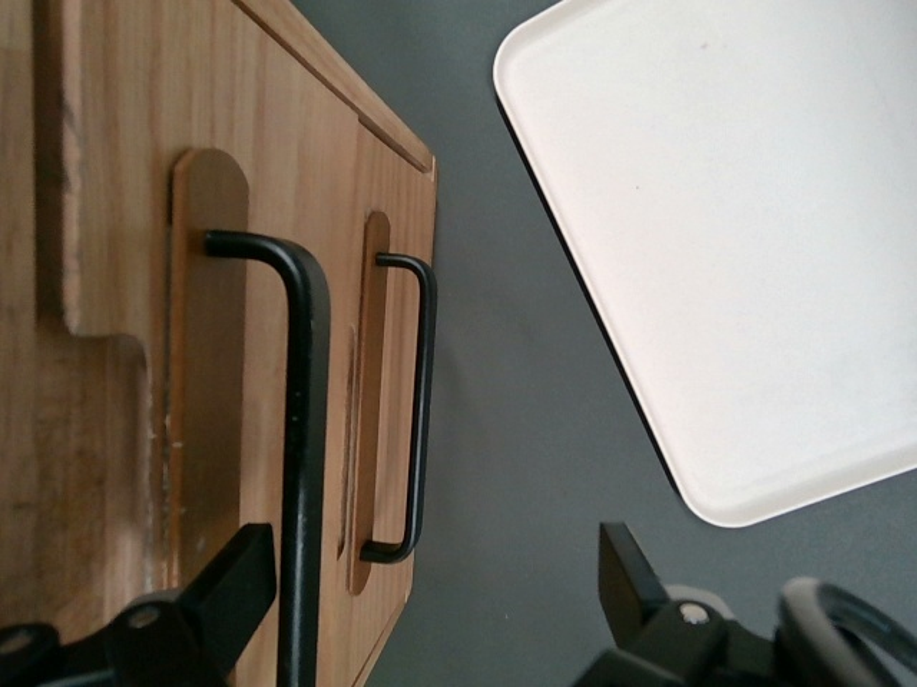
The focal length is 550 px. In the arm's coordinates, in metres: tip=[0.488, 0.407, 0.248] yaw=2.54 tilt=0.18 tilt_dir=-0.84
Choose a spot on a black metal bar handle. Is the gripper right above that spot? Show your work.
Black metal bar handle: pixel (377, 551)
Going straight down, the gripper lands at: (517, 384)
Gap right in the picture ≈ -0.066 m
Gap up in the picture ≈ -0.072 m
Picture right, in the arm's axes = (cos(yaw), sin(yaw)) = (cos(2.54), sin(2.54)) = (-0.824, 0.566)
Picture up, in the arm's axes = (-sin(yaw), cos(yaw)) = (-0.566, -0.824)
Move = gap right × picture right + gap up × picture up = -0.066 × (-0.824, 0.566) + (-0.072) × (-0.566, -0.824) = (0.095, 0.022) m
New position = tip + move = (0.488, 0.407) + (0.095, 0.022) = (0.583, 0.429) m
Distance to move = √(0.095² + 0.022²) = 0.098 m
Lined up (within 0.02 m)? 0.098 ≥ 0.02, so no
